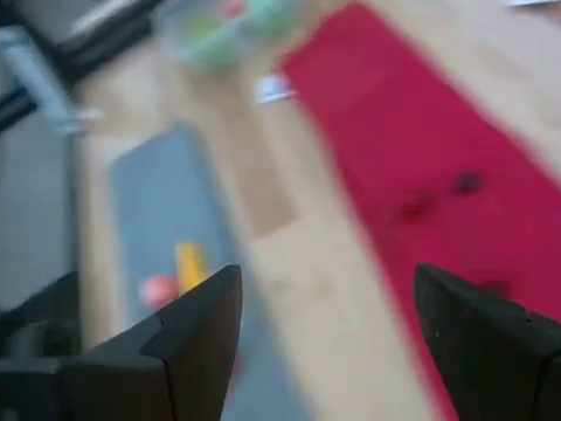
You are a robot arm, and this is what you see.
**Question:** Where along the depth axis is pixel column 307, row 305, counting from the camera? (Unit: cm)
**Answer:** 28.9

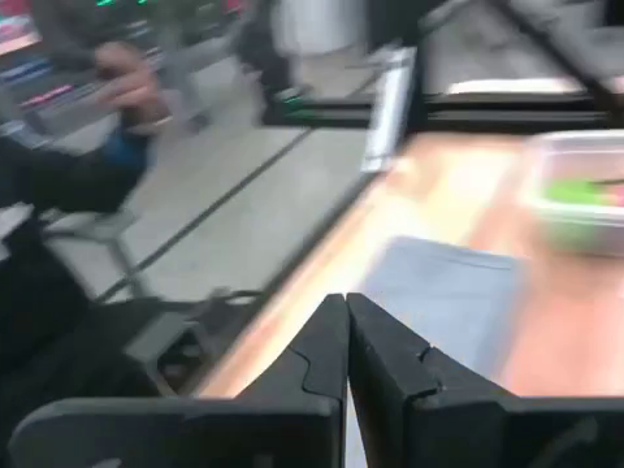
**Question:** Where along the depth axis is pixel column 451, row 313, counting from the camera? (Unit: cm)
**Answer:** 29.7

